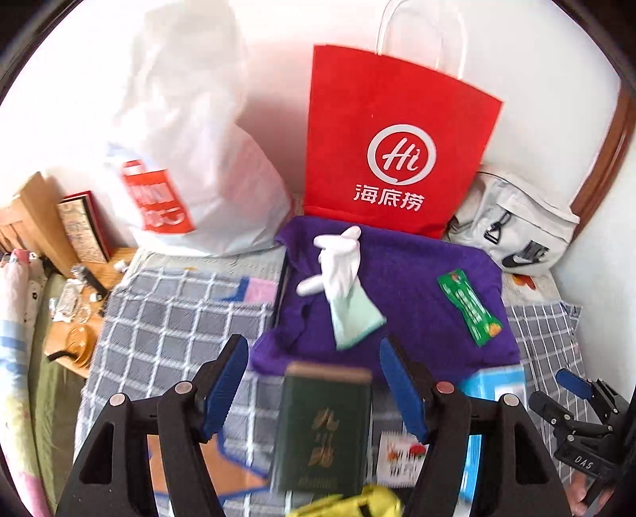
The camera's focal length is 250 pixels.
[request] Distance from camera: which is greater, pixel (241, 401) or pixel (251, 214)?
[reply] pixel (251, 214)
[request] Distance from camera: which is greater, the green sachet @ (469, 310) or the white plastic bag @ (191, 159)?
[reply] the green sachet
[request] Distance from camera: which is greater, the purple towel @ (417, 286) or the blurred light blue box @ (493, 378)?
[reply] the purple towel
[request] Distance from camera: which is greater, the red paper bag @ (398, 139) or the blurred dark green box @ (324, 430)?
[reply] the red paper bag
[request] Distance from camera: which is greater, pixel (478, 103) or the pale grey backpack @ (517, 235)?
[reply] the pale grey backpack @ (517, 235)
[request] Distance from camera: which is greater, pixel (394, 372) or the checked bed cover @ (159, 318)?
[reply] the checked bed cover @ (159, 318)
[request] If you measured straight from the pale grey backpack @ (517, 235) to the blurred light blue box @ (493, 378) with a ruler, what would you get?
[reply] 257 mm
